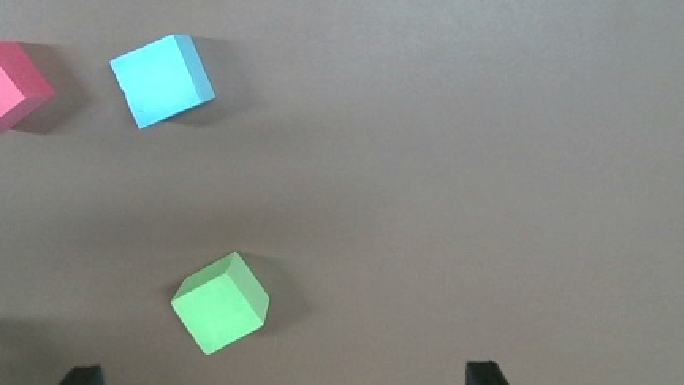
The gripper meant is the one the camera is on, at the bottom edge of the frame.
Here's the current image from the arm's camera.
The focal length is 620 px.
**How much lateral travel brings the tool tip in line with the light blue block at pixel (160, 78)?
1: right 123 millimeters
2: left 123 millimeters**
2

**Q: lateral offset of the green block at pixel (220, 303) from the end effector's fingertips.
1: left 79 millimeters
2: right 79 millimeters**
1

**Point the gripper at the light blue block at pixel (160, 78): going by the camera picture, up or down?
1: down
2: up**
2

**Forward distance along the gripper's axis, fingertips to the light blue block at pixel (160, 78)?
1: 682 millimeters
2: 351 millimeters**
2

**How much more forward travel do the fingers need to be level with the green block at pixel (220, 303)?
1: 529 millimeters
2: 358 millimeters
3: 242 millimeters
4: 781 millimeters**
2

